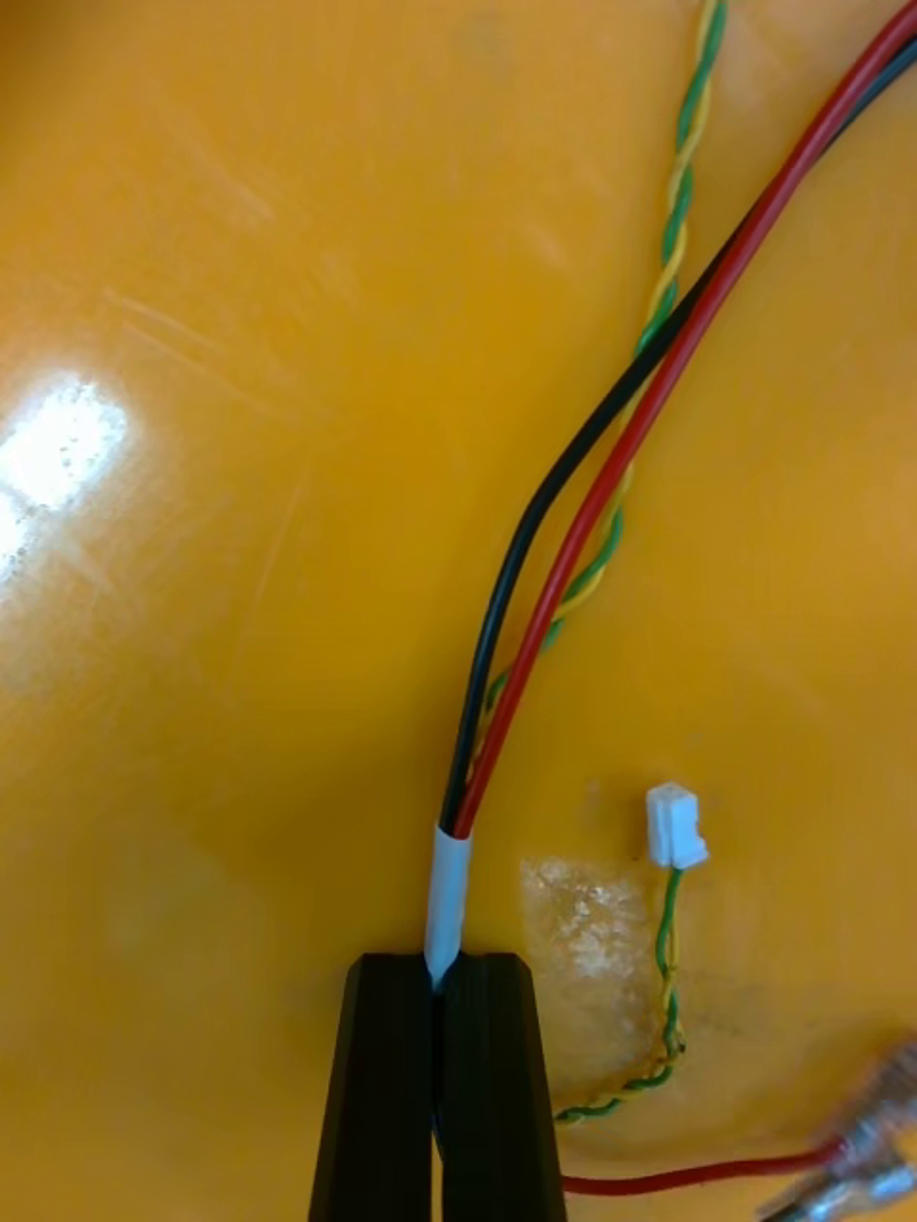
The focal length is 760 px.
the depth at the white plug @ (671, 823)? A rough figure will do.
0.09 m
